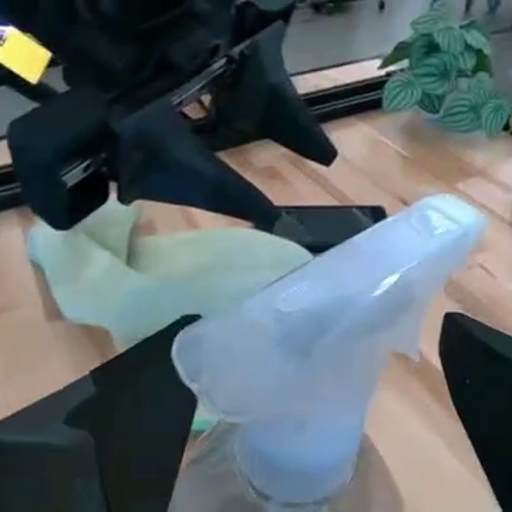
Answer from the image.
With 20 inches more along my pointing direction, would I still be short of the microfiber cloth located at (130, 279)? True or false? False
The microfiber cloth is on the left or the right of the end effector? Left
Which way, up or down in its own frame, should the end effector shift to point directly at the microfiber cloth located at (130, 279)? Down
